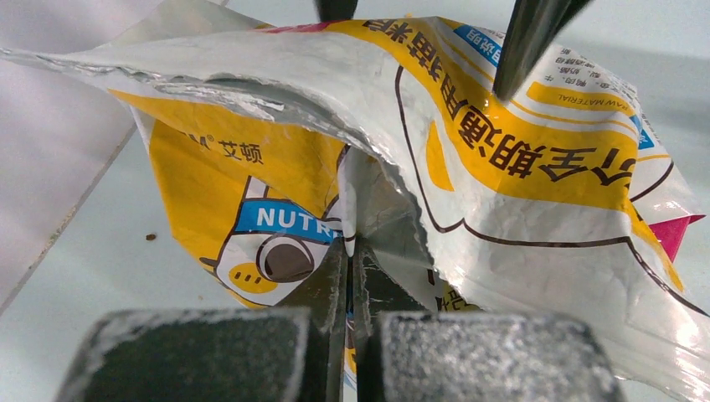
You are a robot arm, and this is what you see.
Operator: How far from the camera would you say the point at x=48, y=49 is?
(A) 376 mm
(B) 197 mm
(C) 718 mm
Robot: (A) 376 mm
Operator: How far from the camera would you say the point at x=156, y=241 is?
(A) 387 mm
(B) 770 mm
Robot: (A) 387 mm
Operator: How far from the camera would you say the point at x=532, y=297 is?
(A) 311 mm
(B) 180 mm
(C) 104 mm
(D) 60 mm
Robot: (C) 104 mm
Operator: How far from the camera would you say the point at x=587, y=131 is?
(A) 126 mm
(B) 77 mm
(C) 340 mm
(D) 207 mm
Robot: (A) 126 mm
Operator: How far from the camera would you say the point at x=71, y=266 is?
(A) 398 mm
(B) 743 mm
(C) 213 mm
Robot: (A) 398 mm
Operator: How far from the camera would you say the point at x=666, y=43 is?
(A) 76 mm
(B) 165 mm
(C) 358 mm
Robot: (C) 358 mm
